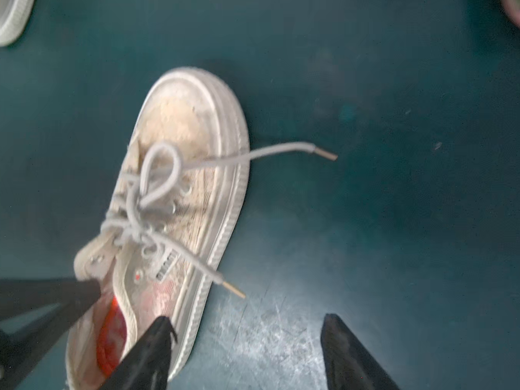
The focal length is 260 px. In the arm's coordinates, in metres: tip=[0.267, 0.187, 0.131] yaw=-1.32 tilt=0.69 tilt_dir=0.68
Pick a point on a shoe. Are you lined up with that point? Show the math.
Shoe: pixel (153, 254)
Going straight down, the gripper lands at: (292, 278)
Offset right in the image ~ -0.089 m
Offset up in the image ~ 0.019 m
Image right, in the arm's axes = (cos(yaw), sin(yaw)) = (cos(-1.32), sin(-1.32)) = (0.248, -0.969)
Image up, in the arm's axes = (-sin(yaw), cos(yaw)) = (0.969, 0.248)
Move = offset right * image right + offset up * image up = -0.089 * (0.248, -0.969) + 0.019 * (0.969, 0.248) = (-0.004, 0.091) m
Target = tip + move = (0.267, 0.187) + (-0.004, 0.091) = (0.263, 0.278) m
Distance to move = sqrt((-0.004)**2 + 0.091**2) = 0.091 m
Lined up (within 0.02 m)? 0.091 >= 0.02, so no
